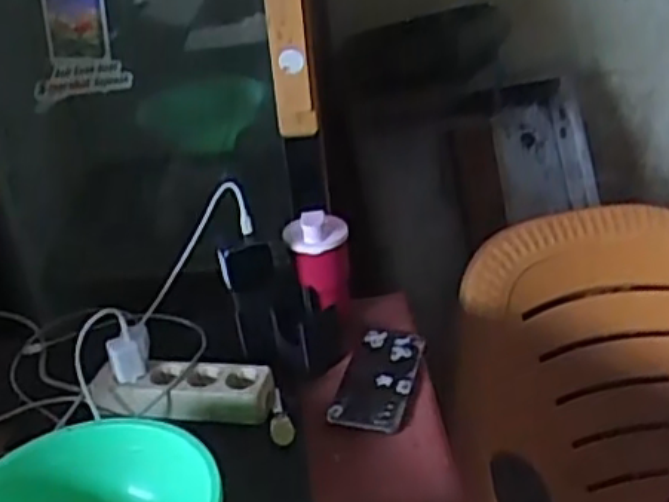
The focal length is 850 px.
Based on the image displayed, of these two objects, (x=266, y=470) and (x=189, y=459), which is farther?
(x=266, y=470)

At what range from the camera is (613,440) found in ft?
4.05

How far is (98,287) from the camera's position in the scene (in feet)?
4.19

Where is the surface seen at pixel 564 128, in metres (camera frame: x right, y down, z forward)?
(0.463, -0.246, 1.723)

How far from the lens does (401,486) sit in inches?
32.56

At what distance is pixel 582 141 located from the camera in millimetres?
1736

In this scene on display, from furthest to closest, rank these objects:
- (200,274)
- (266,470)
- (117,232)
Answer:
(117,232) → (200,274) → (266,470)

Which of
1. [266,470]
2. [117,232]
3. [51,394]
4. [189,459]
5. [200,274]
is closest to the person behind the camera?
[189,459]

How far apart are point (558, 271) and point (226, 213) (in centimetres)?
49.6

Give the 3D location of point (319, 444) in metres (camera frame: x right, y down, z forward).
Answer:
(-0.015, 0.197, 0.864)

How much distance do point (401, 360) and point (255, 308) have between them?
0.592 feet

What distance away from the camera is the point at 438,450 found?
85.5cm

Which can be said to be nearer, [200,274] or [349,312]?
[349,312]

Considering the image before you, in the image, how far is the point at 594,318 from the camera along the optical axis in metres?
1.24

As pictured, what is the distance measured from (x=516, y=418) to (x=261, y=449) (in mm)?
467

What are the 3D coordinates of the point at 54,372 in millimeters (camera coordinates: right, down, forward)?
(-331, 143, 997)

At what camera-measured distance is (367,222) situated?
1.55m

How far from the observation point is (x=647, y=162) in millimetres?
2069

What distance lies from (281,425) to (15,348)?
377 mm

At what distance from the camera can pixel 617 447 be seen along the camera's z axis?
1233 millimetres

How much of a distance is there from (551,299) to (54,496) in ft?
2.45

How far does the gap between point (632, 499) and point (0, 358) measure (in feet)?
2.91

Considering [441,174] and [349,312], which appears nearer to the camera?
[349,312]
